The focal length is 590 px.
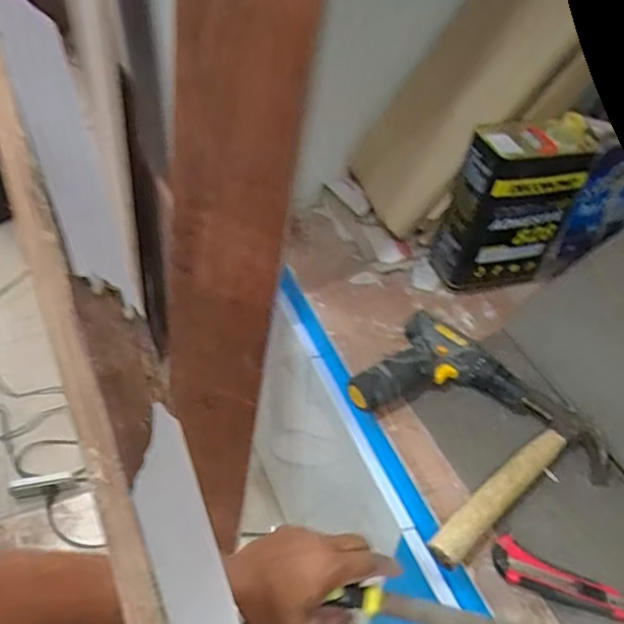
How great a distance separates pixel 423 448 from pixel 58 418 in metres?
1.299

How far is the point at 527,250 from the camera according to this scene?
0.913 meters

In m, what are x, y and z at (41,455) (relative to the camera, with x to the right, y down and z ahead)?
(-0.737, 0.389, 1.613)

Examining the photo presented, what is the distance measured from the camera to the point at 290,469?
5.181 feet

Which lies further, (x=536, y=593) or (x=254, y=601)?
(x=536, y=593)

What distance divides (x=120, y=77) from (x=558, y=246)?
1.229 metres

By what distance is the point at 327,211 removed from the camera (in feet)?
3.488

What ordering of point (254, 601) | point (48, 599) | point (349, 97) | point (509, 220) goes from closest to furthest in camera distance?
1. point (48, 599)
2. point (254, 601)
3. point (509, 220)
4. point (349, 97)

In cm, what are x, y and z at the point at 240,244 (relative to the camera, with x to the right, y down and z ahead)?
(-10.4, -10.0, 87.1)

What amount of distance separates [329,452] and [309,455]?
52 mm

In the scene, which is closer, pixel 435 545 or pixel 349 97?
pixel 435 545

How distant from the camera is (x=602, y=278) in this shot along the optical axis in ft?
2.666

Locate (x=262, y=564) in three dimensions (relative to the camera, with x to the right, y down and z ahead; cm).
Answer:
(-4.2, 21.1, 49.6)

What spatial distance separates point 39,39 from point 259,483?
1.378 metres

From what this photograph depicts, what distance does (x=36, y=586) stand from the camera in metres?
0.376

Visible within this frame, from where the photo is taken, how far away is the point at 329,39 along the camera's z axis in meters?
0.898

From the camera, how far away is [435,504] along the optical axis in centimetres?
70.3

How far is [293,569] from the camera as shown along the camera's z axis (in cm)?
49.1

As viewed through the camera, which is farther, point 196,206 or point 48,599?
point 196,206

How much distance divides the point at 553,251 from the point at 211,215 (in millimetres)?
561

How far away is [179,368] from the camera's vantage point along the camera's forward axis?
41.45 inches

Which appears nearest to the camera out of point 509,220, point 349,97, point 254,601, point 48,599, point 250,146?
point 48,599

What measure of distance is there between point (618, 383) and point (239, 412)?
0.601 meters
